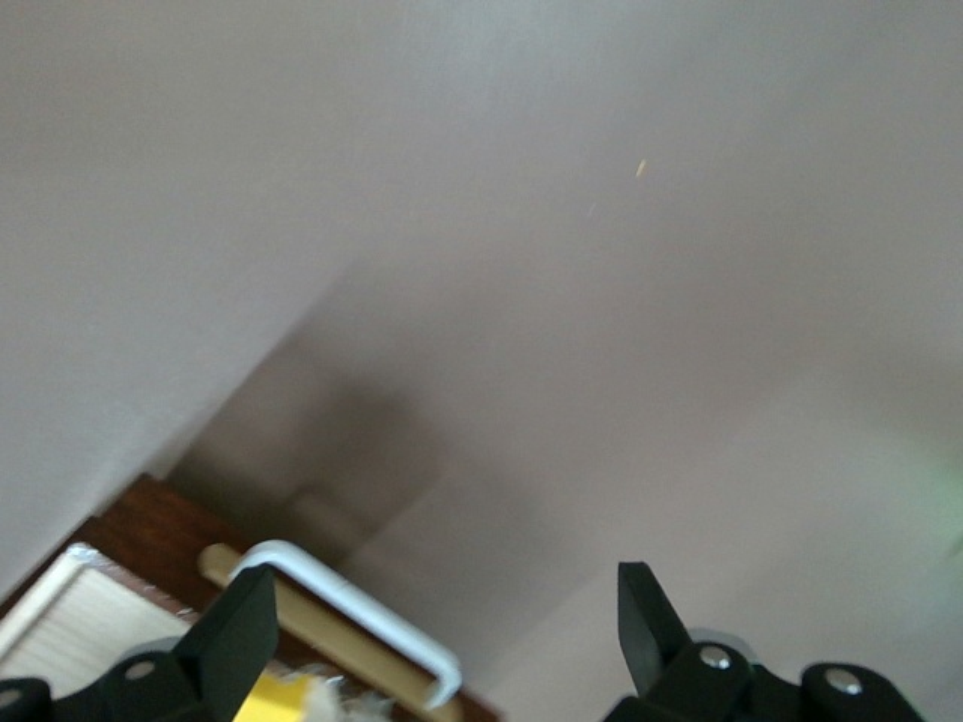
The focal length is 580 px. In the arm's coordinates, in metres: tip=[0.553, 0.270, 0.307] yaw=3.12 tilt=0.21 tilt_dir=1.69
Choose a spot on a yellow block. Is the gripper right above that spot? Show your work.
Yellow block: pixel (279, 700)
Going straight down, the gripper lands at: (455, 314)
Offset right in the image: about -0.114 m
Offset up in the image: about -0.204 m
Image right, in the arm's axes = (cos(yaw), sin(yaw)) = (cos(3.12), sin(3.12)) = (-1.000, 0.022)
Image up, in the arm's axes = (-sin(yaw), cos(yaw)) = (-0.022, -1.000)
Move = offset right * image right + offset up * image up = -0.114 * (-1.000, 0.022) + (-0.204) * (-0.022, -1.000) = (0.118, 0.201) m
Target = tip + move = (0.553, 0.270) + (0.118, 0.201) = (0.671, 0.471) m
Length of the move = sqrt(0.118^2 + 0.201^2) = 0.233 m
Lined up (within 0.02 m)? 0.233 >= 0.02, so no
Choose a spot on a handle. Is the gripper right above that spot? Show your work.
Handle: pixel (361, 609)
Going straight down, the gripper lands at: (455, 314)
Offset right in the image: about -0.062 m
Offset up in the image: about -0.152 m
Image right, in the arm's axes = (cos(yaw), sin(yaw)) = (cos(3.12), sin(3.12)) = (-1.000, 0.022)
Image up, in the arm's axes = (-sin(yaw), cos(yaw)) = (-0.022, -1.000)
Move = offset right * image right + offset up * image up = -0.062 * (-1.000, 0.022) + (-0.152) * (-0.022, -1.000) = (0.065, 0.151) m
Target = tip + move = (0.553, 0.270) + (0.065, 0.151) = (0.618, 0.421) m
Length of the move = sqrt(0.065^2 + 0.151^2) = 0.164 m
Lined up (within 0.02 m)? 0.164 >= 0.02, so no
